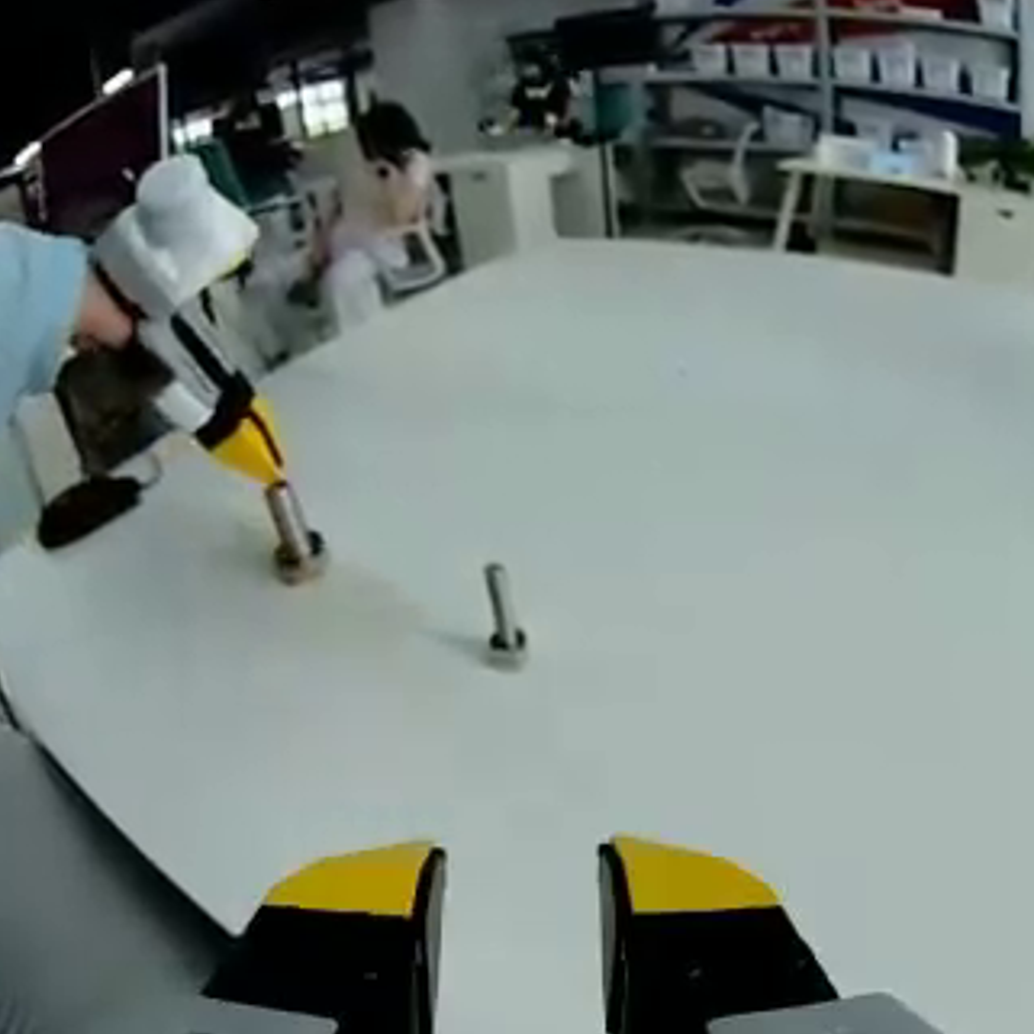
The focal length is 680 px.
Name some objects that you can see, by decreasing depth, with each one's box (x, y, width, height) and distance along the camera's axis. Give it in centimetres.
1. white storage bin: [731, 42, 42, 35]; 403.8 cm
2. white office chair: [680, 122, 80, 123]; 395.2 cm
3. white storage bin: [773, 42, 42, 39]; 387.7 cm
4. white storage bin: [834, 42, 42, 42]; 358.2 cm
5. white desk: [435, 142, 174, 125]; 337.2 cm
6. white storage bin: [876, 39, 42, 51]; 336.4 cm
7. white storage bin: [918, 52, 45, 45]; 319.1 cm
8. black computer monitor: [39, 68, 132, 170]; 70.5 cm
9. metal bolt: [264, 480, 61, 103]; 43.7 cm
10. metal bolt: [483, 564, 45, 106]; 35.1 cm

